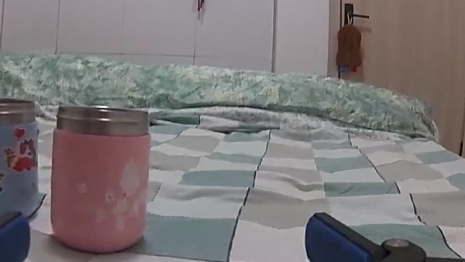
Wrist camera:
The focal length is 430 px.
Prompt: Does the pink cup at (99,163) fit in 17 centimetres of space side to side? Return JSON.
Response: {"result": true}

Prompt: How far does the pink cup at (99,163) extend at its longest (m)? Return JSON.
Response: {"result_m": 0.113}

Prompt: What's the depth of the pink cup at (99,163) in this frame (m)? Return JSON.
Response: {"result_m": 0.314}

